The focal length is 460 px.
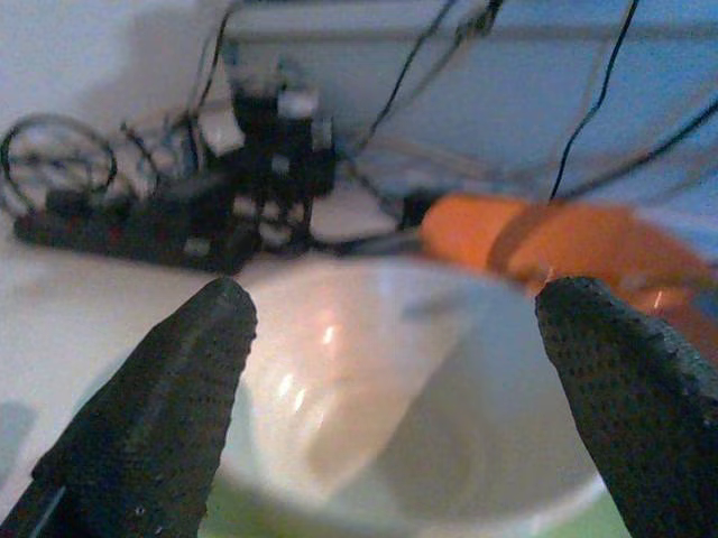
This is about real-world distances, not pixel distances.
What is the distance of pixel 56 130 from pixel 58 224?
0.140 m

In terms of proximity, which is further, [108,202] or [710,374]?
[108,202]

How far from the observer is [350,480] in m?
0.201

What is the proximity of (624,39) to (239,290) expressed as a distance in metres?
0.435

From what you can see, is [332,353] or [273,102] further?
[273,102]

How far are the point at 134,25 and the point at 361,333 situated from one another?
0.527 m

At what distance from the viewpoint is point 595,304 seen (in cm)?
8.3

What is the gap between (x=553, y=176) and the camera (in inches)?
18.13

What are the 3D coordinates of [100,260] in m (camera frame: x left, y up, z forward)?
(0.242, 0.009, 0.423)

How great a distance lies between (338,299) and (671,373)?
185 millimetres

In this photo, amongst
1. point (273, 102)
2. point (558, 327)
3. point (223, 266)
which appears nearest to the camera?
point (558, 327)

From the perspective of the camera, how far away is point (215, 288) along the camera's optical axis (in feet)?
0.304

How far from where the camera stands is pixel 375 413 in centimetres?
23.2

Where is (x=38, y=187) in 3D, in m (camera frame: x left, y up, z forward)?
(0.339, 0.088, 0.479)

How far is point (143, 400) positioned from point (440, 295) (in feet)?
0.618

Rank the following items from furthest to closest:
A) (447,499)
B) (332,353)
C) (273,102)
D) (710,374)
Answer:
(273,102) > (332,353) > (447,499) > (710,374)

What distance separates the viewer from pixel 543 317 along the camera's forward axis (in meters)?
0.099

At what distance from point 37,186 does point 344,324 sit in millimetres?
428

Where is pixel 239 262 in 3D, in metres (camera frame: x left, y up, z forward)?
(0.105, 0.007, 0.397)

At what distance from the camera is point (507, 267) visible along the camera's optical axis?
1.270 feet

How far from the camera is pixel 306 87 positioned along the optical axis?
0.600 metres

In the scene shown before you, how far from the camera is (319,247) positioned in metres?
0.441
